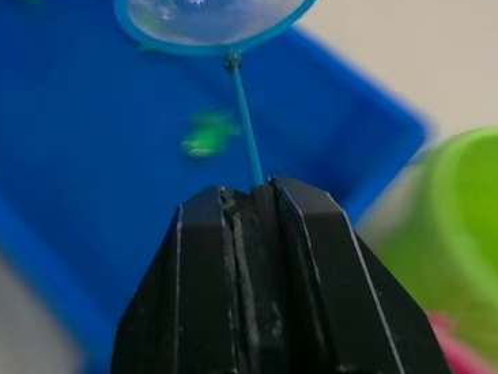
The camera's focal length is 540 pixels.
(1) Looking at this photo, what's the depth of the green toy fish near (207, 142)?
A: 47.4 cm
B: 29.5 cm
C: 76.2 cm
Solution: B
(2) Does the green toy fish near (207, 142) fit in 0.87 cm of space side to side?
A: No
B: Yes
Solution: A
